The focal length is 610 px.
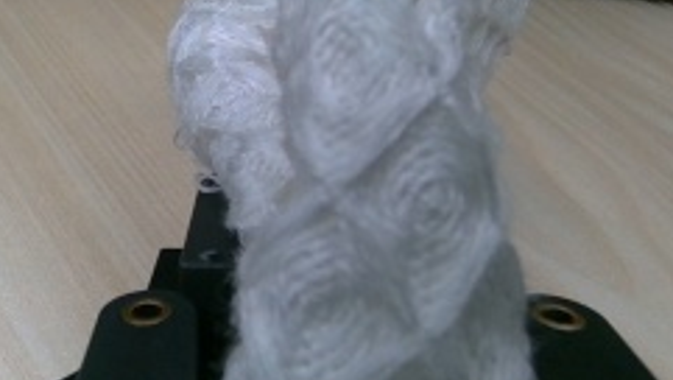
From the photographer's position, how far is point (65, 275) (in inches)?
5.94

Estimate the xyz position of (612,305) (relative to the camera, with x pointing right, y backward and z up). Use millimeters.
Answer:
(70, -168, -30)

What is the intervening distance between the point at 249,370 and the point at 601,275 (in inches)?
5.25

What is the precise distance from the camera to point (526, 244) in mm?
173

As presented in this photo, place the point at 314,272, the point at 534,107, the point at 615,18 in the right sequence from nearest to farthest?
the point at 314,272 < the point at 534,107 < the point at 615,18

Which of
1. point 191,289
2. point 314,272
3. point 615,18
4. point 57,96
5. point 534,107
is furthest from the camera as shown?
point 615,18

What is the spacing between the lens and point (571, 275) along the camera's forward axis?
17.0 cm

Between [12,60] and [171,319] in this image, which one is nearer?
[171,319]

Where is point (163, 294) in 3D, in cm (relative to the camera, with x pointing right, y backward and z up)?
(-2.3, -8.0, -1.4)

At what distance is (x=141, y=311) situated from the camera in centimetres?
7.7

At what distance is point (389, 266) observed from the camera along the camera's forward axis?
0.063 metres

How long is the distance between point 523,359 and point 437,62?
0.108 ft

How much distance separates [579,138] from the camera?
19.5 cm

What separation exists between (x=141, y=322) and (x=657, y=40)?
20.9 centimetres

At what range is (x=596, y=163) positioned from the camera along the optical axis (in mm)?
191

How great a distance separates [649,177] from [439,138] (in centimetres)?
14.9

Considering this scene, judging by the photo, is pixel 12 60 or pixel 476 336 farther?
pixel 12 60

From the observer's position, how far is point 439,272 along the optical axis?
63mm

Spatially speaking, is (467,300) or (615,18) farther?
(615,18)

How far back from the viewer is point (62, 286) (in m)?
0.150

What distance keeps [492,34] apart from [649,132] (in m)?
0.144

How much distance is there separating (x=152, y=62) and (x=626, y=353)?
0.159m

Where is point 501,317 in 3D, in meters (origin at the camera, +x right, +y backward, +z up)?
(0.017, -0.067, -0.013)
